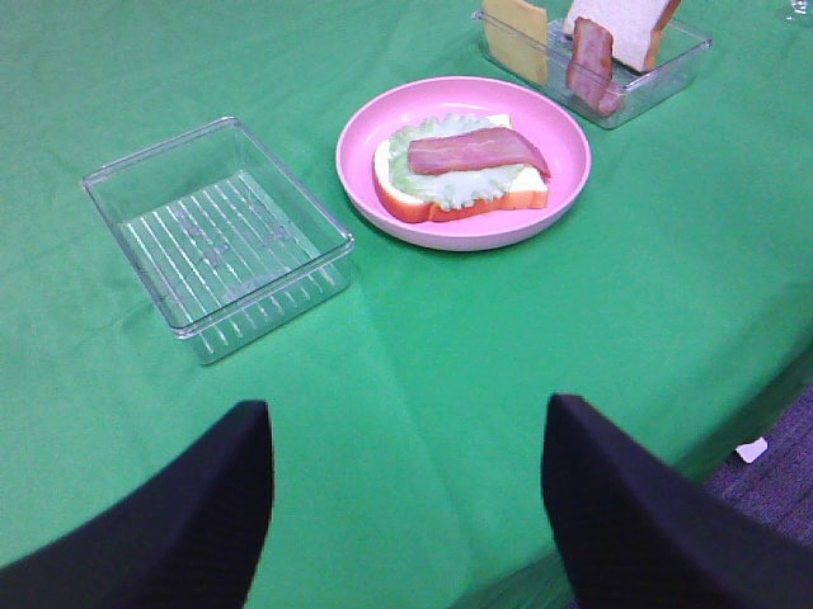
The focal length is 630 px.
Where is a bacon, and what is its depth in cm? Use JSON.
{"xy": [492, 146], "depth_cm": 51.8}
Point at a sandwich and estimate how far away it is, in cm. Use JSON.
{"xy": [455, 165], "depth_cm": 51.1}
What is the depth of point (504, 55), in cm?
64.9
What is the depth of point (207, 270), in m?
0.485
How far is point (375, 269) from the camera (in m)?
0.482
